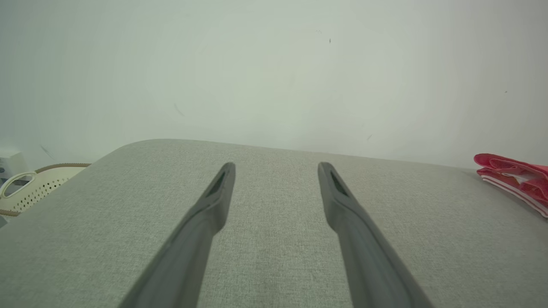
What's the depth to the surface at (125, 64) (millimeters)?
532 mm
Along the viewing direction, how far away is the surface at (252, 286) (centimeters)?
18.3 cm
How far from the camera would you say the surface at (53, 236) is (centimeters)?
21.1 cm
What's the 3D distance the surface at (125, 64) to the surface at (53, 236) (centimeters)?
47.0 cm
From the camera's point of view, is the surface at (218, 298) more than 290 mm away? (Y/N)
N
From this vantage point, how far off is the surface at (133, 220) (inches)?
9.2 in
